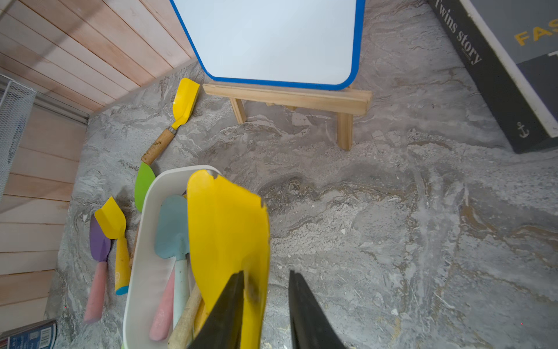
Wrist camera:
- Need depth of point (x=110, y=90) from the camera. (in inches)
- Roughly 23 inches from the viewpoint.
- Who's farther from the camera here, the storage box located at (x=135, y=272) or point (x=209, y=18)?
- The storage box located at (x=135, y=272).
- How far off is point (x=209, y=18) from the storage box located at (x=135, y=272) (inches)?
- 13 inches
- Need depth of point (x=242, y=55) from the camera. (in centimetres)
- Roughly 24 centimetres from the viewpoint.
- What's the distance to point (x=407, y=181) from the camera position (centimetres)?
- The camera is 23 centimetres from point (x=407, y=181).
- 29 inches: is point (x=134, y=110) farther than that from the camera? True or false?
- false
